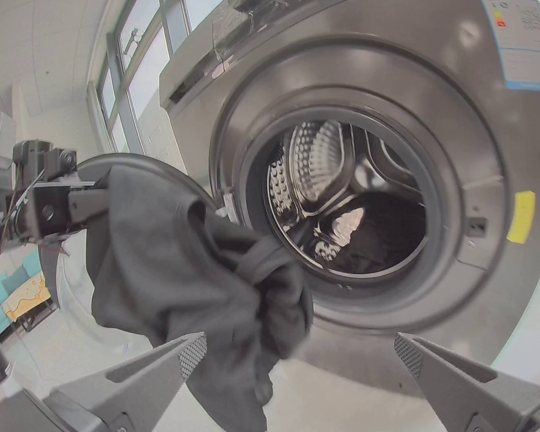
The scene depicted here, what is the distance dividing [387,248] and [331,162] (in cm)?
26.8

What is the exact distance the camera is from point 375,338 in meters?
0.283

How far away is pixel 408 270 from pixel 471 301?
3.91 inches

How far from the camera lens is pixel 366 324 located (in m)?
0.289

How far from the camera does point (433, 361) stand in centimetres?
5.0

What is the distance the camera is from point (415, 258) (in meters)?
0.244

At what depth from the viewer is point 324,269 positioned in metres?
0.393

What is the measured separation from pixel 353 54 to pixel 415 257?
10.94 inches

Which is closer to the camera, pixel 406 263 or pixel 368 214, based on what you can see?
pixel 406 263

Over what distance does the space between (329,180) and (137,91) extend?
2.472 m

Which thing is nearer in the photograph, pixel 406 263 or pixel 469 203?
pixel 469 203

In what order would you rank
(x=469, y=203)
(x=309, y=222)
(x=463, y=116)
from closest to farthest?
(x=463, y=116) < (x=469, y=203) < (x=309, y=222)

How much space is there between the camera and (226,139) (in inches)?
12.57

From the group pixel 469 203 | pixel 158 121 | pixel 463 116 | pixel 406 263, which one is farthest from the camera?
pixel 158 121

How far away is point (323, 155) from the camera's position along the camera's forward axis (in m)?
0.522

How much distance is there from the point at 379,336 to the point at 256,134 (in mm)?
381

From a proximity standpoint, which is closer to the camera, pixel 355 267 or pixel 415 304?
pixel 415 304

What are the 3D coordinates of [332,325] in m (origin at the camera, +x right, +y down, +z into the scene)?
(0.118, 0.210, 0.340)

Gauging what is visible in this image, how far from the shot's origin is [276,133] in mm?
256

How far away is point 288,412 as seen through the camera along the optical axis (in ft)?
1.218

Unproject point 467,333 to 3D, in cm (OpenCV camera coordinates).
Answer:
(27.1, 16.0, 16.9)

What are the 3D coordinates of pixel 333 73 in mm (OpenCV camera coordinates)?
(63, -152, 182)

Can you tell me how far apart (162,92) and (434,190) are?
491 millimetres
